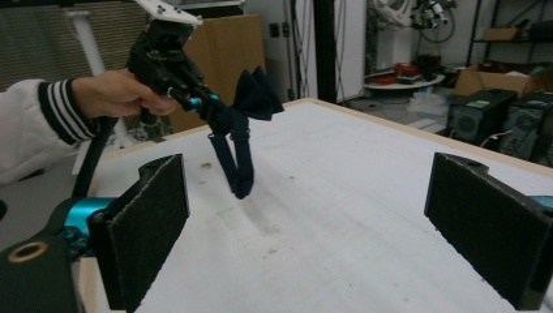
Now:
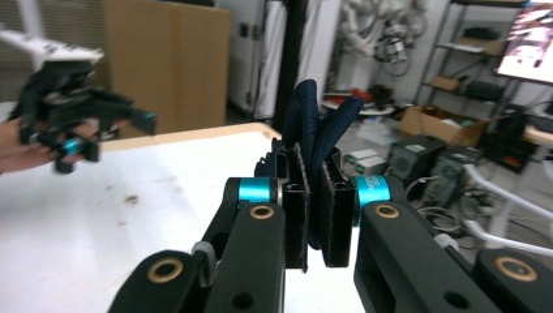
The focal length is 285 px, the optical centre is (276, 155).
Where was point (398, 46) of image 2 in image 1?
[437, 7]
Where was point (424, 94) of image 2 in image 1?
[477, 52]
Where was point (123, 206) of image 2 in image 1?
[202, 170]
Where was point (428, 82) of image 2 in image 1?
[480, 39]
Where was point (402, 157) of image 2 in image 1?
[465, 116]
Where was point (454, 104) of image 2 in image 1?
[517, 54]
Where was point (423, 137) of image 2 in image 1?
[486, 92]
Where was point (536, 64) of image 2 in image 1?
out of view
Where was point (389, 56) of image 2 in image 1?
[429, 21]
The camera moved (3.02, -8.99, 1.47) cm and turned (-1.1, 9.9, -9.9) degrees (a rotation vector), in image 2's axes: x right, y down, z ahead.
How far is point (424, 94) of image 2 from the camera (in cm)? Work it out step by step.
Same point in image 1: (477, 52)
Lens distortion: small
With the camera's turn undone = (477, 52) rotated by (1.1, -9.9, 9.9) degrees = (425, 85)
Disparity in y = 85 - 94 = -9 px, too small to triangulate
Estimated depth ≈ 303.0 cm
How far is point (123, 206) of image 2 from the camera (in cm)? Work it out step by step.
Same point in image 1: (202, 170)
Lens distortion: small
With the camera's turn undone = (202, 170) rotated by (1.1, -9.9, 9.9) degrees = (146, 147)
Disparity in y = 147 - 206 = -59 px
Pixels from centre = 147 - 155 = -8 px
Depth = (focal length · move down - pixels from centre · move ahead) / disparity = (285 · (-8.99) - (-8) · 1.47) / (-59) = (-2562.15 - (-11.76)) / (-59) = -2550.39 / (-59) = 43.2 cm
